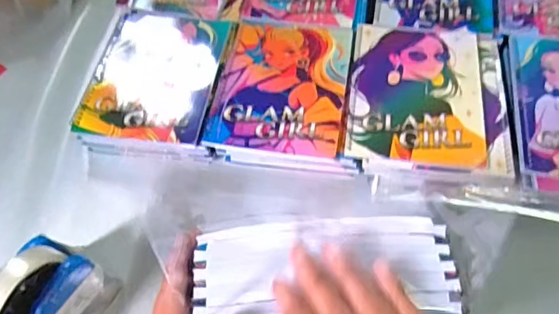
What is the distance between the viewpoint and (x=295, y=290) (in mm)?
266

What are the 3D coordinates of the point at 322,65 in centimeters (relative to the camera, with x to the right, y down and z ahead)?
(5.1, -11.1, 59.5)

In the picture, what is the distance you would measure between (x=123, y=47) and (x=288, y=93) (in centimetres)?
22.7

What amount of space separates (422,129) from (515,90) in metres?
0.127

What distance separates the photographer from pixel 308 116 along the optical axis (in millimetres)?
554

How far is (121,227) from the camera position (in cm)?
54.2

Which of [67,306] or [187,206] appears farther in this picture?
[187,206]

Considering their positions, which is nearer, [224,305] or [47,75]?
[224,305]

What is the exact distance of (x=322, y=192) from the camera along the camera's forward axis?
54.8 centimetres

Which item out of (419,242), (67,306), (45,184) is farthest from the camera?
(45,184)

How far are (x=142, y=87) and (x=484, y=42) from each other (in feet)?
1.378

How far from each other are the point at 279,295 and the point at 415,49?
1.391 ft

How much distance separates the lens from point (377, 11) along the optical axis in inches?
25.42

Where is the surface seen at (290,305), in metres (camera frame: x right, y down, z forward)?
(0.006, 0.079, 0.262)

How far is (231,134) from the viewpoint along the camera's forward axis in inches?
21.36

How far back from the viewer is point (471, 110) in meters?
0.542

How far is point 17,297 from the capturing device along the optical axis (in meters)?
0.414

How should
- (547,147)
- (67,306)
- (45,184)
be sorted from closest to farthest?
(67,306)
(547,147)
(45,184)

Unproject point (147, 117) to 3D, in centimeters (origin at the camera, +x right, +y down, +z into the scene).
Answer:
(-15.1, -4.6, 56.6)

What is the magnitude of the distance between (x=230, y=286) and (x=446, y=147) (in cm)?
32.0

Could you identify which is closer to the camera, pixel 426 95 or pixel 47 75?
pixel 426 95

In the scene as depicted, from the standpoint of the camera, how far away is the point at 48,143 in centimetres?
61.3

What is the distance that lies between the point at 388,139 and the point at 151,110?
0.269m
